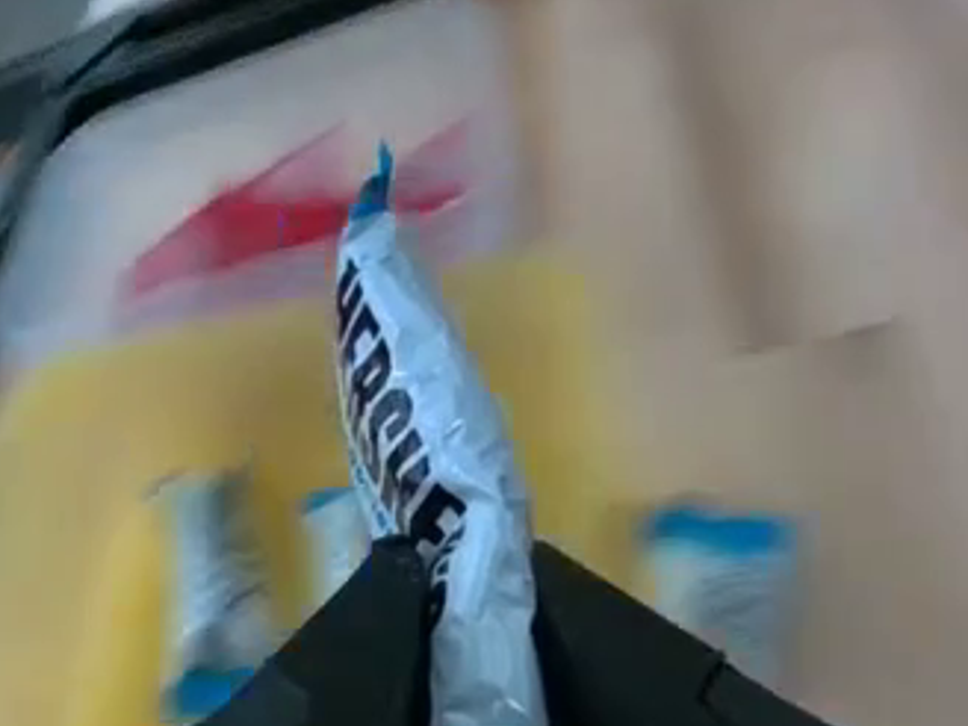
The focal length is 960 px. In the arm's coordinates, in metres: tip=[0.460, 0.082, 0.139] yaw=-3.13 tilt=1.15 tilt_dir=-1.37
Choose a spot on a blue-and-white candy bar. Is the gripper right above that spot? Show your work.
Blue-and-white candy bar: pixel (432, 512)
Spot straight below the gripper: (468, 580)
Gap right in the image ≈ 0.001 m
Gap up in the image ≈ 0.001 m
Image right, in the arm's axes = (cos(yaw), sin(yaw)) = (cos(-3.13), sin(-3.13)) = (-1.000, -0.012)
Image up, in the arm's axes = (-sin(yaw), cos(yaw)) = (0.012, -1.000)
Move = gap right * image right + gap up * image up = 0.001 * (-1.000, -0.012) + 0.001 * (0.012, -1.000) = (-0.001, -0.001) m
Target = tip + move = (0.460, 0.082) + (-0.001, -0.001) = (0.459, 0.081) m
Distance to move = sqrt((-0.001)^2 + (-0.001)^2) = 0.001 m
Lined up (within 0.02 m)? 0.001 < 0.02, so yes
